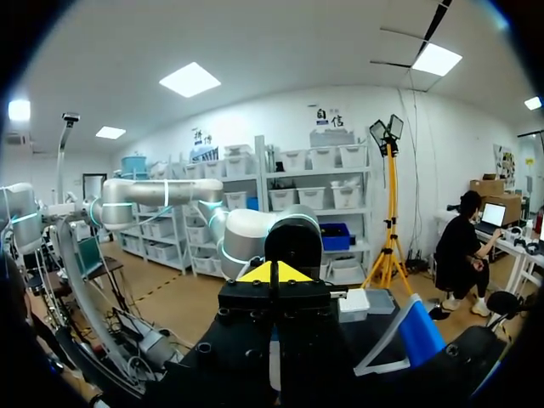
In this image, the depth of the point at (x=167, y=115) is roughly 2.51 metres.
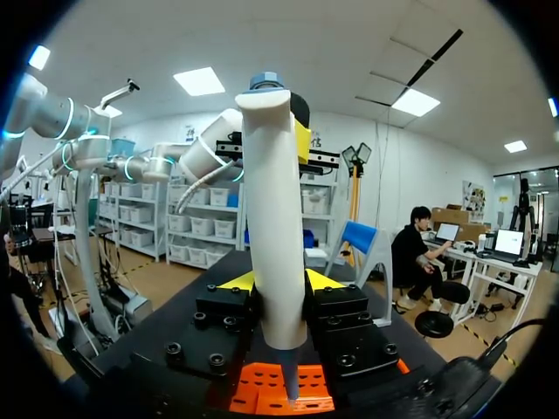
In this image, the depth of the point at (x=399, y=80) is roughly 1.51 metres.
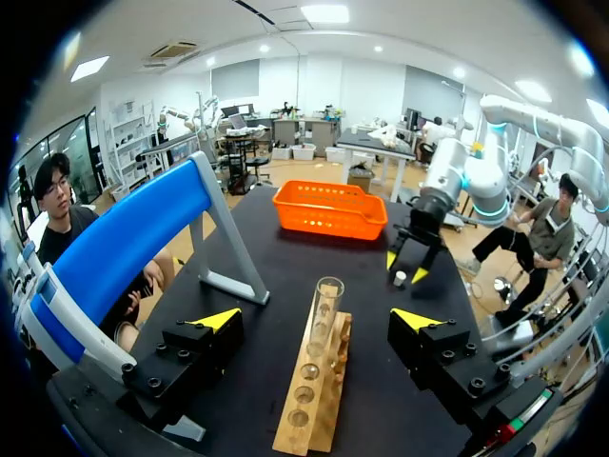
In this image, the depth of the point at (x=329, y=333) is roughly 0.22 metres.
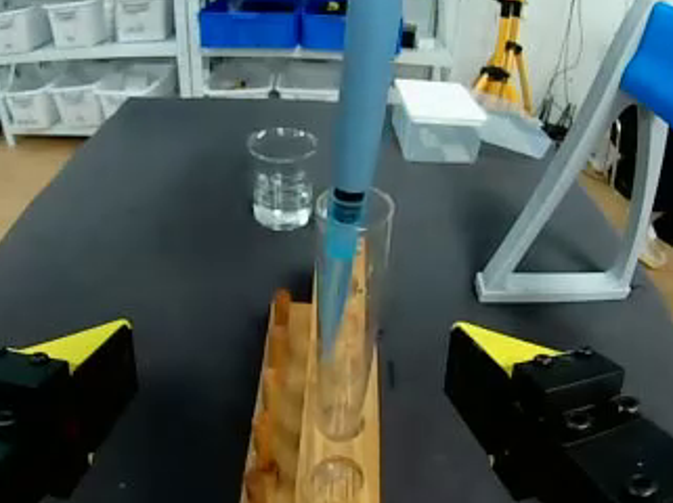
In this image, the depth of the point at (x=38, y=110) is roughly 1.78 metres.
